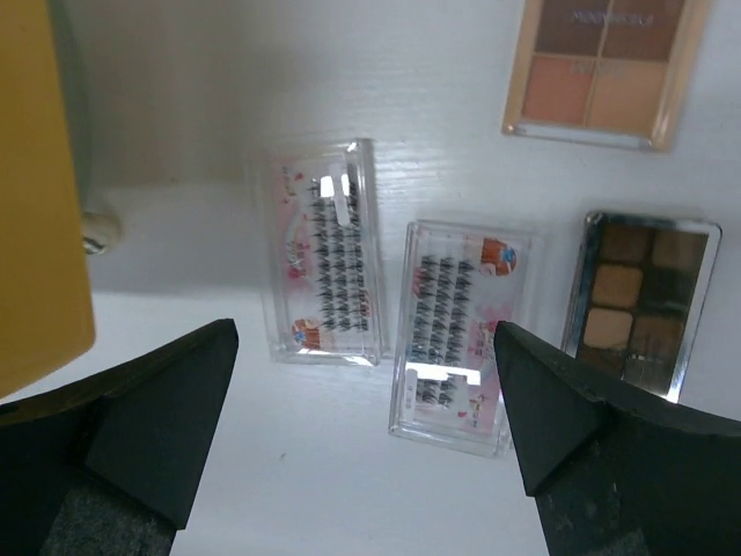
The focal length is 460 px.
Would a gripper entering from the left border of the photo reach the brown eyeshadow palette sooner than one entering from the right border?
no

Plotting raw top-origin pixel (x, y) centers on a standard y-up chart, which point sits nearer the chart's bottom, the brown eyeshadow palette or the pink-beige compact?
the pink-beige compact

